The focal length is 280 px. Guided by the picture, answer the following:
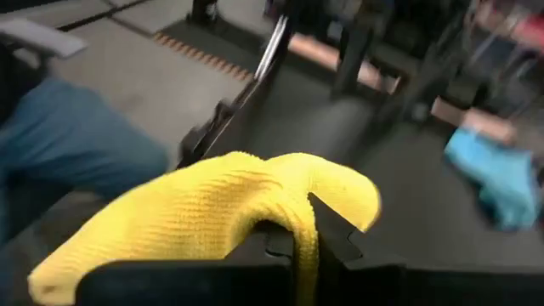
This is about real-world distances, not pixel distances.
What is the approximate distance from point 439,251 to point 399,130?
326mm

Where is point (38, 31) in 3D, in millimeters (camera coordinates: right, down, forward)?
(-757, -396, 878)

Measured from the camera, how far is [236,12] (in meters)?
2.879

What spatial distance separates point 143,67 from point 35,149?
1423 mm

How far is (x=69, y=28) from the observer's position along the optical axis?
1992 mm

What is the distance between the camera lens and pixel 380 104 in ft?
2.445

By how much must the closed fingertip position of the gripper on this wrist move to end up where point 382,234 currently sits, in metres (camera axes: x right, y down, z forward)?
(0.179, 0.120, 0.370)

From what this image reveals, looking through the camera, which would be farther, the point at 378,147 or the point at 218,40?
the point at 218,40

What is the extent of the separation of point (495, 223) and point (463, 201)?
0.073 m

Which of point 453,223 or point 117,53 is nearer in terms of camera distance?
point 453,223

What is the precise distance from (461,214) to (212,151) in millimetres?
521

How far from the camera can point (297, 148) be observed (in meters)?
0.564

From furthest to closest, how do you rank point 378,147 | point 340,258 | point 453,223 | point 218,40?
point 218,40 > point 378,147 > point 453,223 > point 340,258

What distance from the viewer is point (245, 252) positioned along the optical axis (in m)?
0.060

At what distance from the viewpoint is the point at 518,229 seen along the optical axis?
0.584 meters

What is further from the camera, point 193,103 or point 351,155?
point 193,103

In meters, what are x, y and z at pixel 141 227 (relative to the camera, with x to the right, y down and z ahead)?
(-0.048, 0.027, 0.100)

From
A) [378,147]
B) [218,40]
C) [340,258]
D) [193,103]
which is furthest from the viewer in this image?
[218,40]

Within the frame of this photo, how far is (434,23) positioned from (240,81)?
1888 millimetres

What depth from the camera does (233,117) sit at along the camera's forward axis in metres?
0.571

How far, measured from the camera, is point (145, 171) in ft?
2.678

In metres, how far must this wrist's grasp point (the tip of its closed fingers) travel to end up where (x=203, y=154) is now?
0.376

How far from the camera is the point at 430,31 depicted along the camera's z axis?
0.302 meters

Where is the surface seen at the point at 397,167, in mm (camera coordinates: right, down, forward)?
(275, 29, 609)

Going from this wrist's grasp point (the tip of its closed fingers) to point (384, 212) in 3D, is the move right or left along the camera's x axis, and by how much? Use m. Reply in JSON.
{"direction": "right", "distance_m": 0.197}

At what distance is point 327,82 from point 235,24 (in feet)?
7.452

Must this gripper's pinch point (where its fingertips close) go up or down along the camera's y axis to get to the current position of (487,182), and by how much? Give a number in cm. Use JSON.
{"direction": "down", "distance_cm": 4.6}
